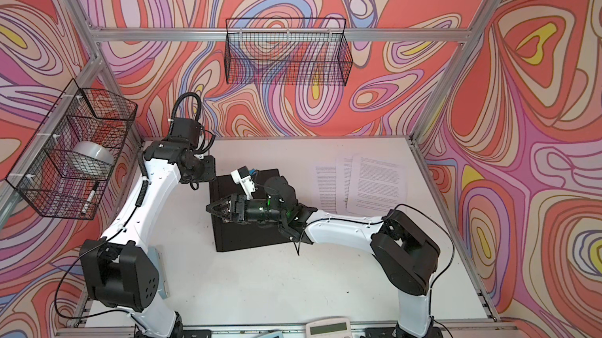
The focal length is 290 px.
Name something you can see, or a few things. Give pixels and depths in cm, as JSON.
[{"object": "white tape roll", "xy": [99, 151], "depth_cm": 75.7}]
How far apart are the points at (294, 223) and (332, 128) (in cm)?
68.3
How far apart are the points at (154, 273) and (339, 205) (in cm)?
69.4
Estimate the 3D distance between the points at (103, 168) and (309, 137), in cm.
82.6
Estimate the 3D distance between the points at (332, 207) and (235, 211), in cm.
45.5
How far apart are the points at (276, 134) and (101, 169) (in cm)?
73.0
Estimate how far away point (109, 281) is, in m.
0.462
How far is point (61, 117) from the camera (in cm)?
75.4
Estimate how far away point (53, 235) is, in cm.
76.5
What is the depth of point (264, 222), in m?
0.733
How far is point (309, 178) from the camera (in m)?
1.104
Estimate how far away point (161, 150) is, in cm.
57.8
